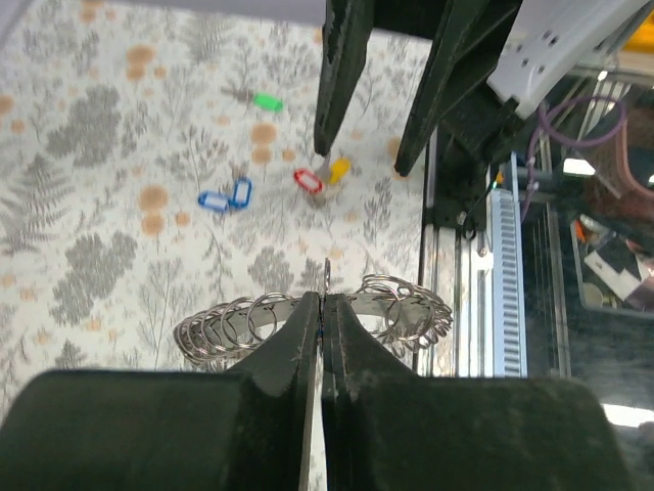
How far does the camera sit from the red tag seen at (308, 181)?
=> 55.3 centimetres
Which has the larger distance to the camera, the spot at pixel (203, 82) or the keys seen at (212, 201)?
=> the spot at pixel (203, 82)
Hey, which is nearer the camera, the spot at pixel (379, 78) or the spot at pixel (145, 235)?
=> the spot at pixel (145, 235)
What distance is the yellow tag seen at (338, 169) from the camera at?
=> 56.5 centimetres
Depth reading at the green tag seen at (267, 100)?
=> 61.4 centimetres
